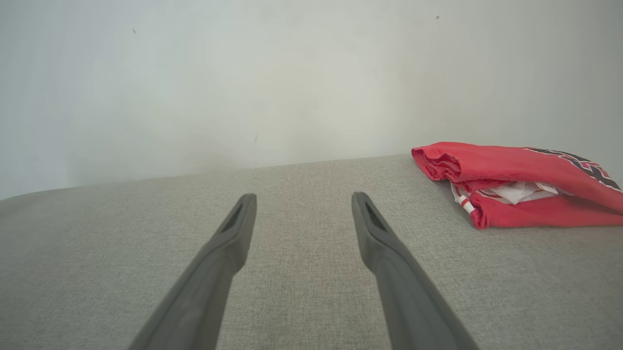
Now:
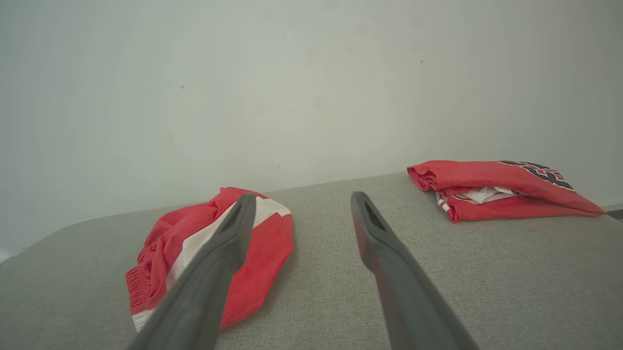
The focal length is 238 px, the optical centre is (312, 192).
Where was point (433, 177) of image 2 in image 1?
[452, 164]
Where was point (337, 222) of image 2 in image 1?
[319, 220]
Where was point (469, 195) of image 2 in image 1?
[499, 192]
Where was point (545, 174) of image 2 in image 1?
[589, 168]
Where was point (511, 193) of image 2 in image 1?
[554, 192]
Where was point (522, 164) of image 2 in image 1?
[557, 153]
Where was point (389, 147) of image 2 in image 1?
[388, 123]
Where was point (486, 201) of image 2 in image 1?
[522, 200]
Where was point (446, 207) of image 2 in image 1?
[469, 207]
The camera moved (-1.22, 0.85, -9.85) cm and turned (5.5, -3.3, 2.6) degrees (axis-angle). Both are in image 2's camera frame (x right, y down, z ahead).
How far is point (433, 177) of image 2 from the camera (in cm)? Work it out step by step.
In image 1: (452, 164)
Lens distortion: small
Corrected for the turn = (452, 164) rotated by (-5.5, 3.3, -2.6) degrees = (469, 180)
Disparity in x = 469 - 433 = 36 px
Pixels from centre = 469 - 312 = 157 px
Depth = (focal length * move right - pixels from centre * move ahead) / disparity = (238 * (-1.22) - 157 * (-9.85)) / 36 = (-290.36 - (-1546.45)) / 36 = 1256.09 / 36 = 34.9 cm
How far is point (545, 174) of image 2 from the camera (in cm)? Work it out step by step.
In image 1: (589, 168)
Lens distortion: too large to triangulate
Depth ~ 33.5 cm
